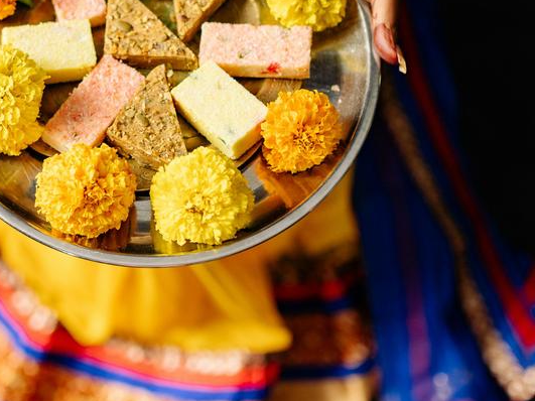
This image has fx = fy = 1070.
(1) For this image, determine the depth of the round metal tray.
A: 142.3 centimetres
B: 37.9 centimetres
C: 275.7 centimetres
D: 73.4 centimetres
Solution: D
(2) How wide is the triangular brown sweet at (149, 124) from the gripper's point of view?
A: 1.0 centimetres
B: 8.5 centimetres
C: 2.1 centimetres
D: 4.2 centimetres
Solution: D
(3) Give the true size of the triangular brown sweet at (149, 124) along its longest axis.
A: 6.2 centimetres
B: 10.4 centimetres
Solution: A
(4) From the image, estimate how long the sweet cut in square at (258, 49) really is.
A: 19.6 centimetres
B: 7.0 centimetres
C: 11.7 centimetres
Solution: B
